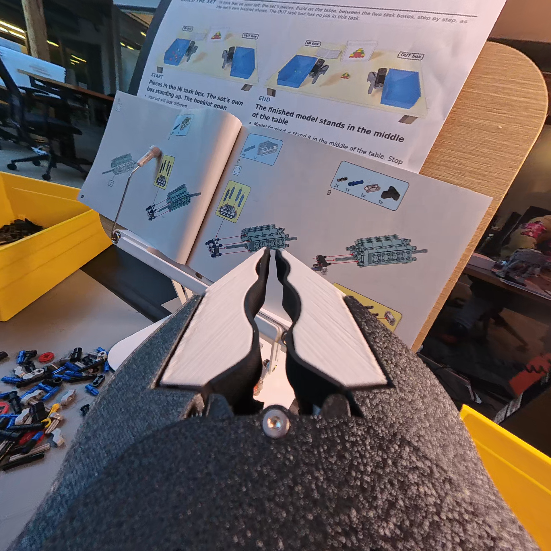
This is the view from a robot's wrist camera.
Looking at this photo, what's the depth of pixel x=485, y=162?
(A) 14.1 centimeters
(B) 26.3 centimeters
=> (A) 14.1 centimeters
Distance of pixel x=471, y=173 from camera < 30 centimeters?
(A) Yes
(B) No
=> (A) Yes
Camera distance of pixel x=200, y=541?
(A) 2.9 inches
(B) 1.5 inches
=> (B) 1.5 inches
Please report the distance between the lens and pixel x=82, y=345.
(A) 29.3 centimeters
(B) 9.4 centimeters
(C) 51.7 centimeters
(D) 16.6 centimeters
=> (A) 29.3 centimeters
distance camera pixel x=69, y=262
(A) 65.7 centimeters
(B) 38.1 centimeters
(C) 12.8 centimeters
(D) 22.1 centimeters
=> (B) 38.1 centimeters
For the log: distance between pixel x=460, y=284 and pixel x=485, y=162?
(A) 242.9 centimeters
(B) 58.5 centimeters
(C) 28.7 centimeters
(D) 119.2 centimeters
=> (A) 242.9 centimeters
